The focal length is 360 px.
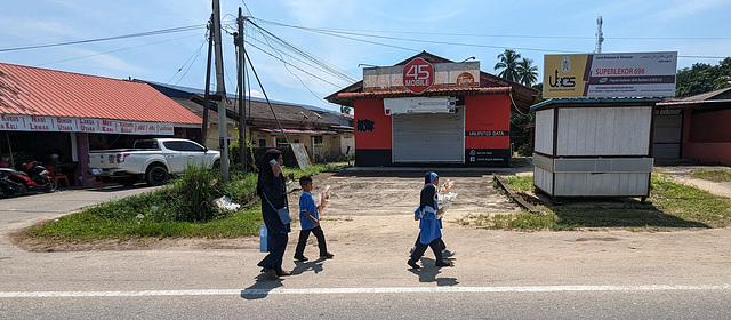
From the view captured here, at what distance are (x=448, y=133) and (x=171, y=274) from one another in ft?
49.2

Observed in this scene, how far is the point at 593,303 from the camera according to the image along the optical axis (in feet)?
11.4

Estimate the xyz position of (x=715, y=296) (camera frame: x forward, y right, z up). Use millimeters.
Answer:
(3557, 3466, -1351)

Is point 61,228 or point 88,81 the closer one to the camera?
point 61,228

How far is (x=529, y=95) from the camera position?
16469 millimetres

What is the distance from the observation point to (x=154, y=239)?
6.24m

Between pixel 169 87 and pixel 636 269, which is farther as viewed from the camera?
pixel 169 87

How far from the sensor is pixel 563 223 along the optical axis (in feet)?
22.2

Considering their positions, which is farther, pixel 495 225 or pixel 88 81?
pixel 88 81

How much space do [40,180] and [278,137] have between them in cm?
1298

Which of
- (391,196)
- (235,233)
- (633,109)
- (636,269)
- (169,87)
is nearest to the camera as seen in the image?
(636,269)

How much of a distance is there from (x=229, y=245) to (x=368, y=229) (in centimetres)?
249

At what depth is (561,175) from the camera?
809 cm

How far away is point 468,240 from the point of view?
19.3ft

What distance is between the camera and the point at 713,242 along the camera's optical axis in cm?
550

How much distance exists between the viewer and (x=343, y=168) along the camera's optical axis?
1767cm

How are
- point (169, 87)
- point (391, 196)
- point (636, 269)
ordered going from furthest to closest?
point (169, 87) > point (391, 196) > point (636, 269)

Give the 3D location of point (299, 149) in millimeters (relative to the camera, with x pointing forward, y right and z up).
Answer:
(17609, -3219, 532)

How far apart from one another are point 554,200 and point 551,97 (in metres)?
2.35

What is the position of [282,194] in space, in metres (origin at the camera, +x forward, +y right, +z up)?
(4.38, -1.01, -0.42)

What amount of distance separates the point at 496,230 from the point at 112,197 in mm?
10294

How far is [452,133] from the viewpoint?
695 inches

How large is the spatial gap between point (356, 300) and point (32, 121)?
1353cm
